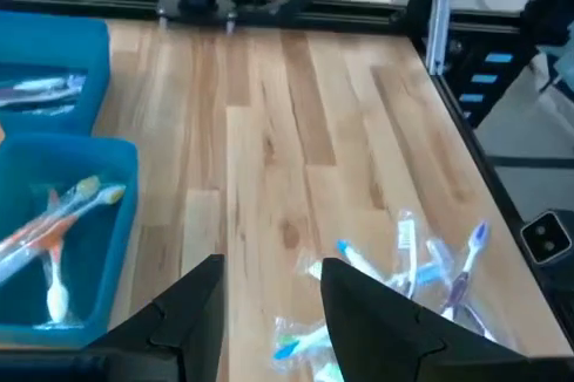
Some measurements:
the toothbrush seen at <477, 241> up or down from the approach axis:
Down.
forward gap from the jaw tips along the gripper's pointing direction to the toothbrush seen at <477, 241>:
10.5in.
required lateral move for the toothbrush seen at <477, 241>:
Right.
